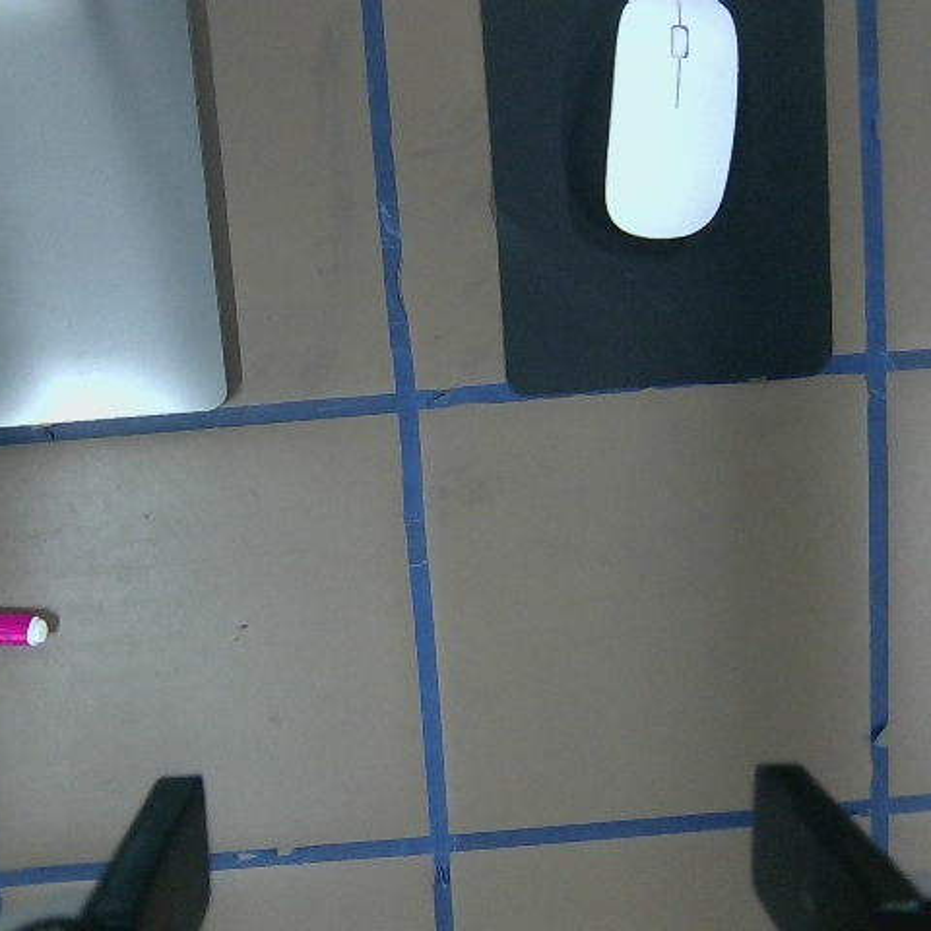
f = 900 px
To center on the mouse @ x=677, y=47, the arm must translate right.
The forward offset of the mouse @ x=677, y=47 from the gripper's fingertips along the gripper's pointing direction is 11.1 inches.
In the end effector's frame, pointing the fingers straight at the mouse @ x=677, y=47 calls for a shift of 4.4 inches to the right and 8.7 inches up.
